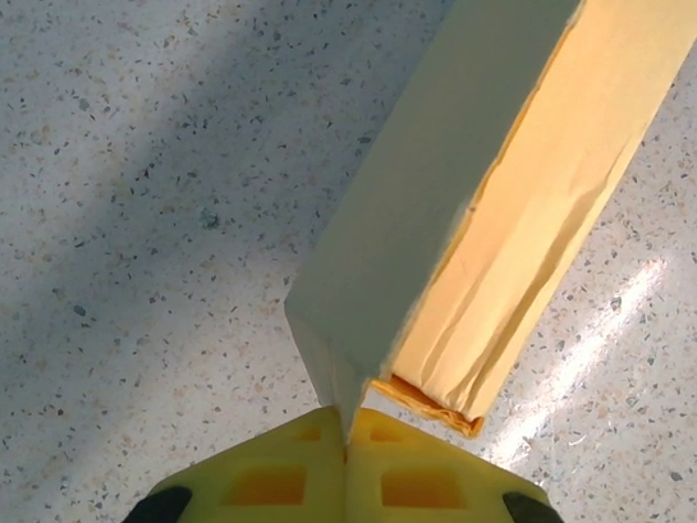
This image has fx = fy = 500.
**Question:** Would the point at (x=299, y=9) be farther from the viewpoint than the point at (x=352, y=402)?
[a] No
[b] Yes
**Answer:** [b]

**Question:** How far off is the point at (x=473, y=301) from whoever took this picture?
[a] 0.098 metres
[b] 0.052 metres
[c] 0.187 metres
[d] 0.355 metres
**Answer:** [a]

**Question:** Which of these is closer to the viewer: the point at (x=174, y=292) or the point at (x=380, y=448)?
[a] the point at (x=380, y=448)
[b] the point at (x=174, y=292)
**Answer:** [a]

**Question:** What distance is the point at (x=230, y=224) from the camera at?
[a] 0.129 metres
[b] 0.205 metres
**Answer:** [b]

**Question:** Measure how far the point at (x=473, y=301) and the point at (x=299, y=9) are from each other.
[a] 0.108 metres
[b] 0.168 metres
**Answer:** [b]

**Question:** Depth to the point at (x=480, y=113), please.
[a] 0.410 metres
[b] 0.190 metres
[c] 0.088 metres
**Answer:** [c]

